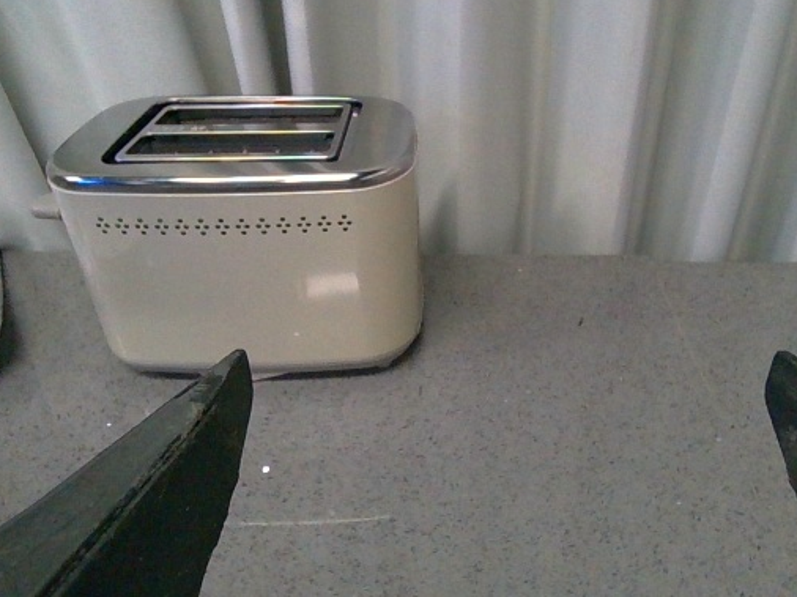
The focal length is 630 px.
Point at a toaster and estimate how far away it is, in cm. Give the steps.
Location: (246, 222)
Edge pixels: (71, 239), (417, 233)
Size in the image = √((417 − 71)² + (239 − 233)²) = 346 px
Physical size ≈ 23.5 cm
Depth = focal length × physical size ÷ size in the image = 630 × 23.5 ÷ 346 = 42.8 cm
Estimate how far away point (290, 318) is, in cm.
45.0
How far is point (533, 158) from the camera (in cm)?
64.0
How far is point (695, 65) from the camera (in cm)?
58.2
